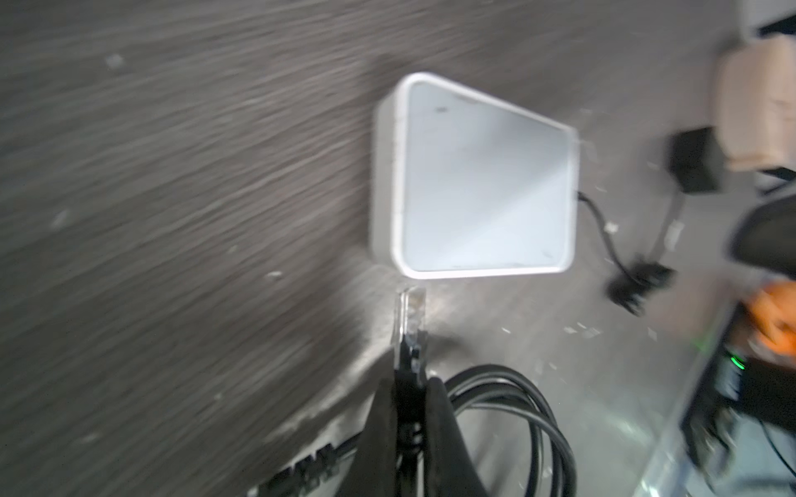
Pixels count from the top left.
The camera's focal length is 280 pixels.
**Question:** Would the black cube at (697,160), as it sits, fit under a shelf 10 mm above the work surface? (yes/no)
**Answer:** No.

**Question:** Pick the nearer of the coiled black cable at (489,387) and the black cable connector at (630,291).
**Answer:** The coiled black cable.

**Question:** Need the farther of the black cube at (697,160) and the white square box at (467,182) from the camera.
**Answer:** The black cube.

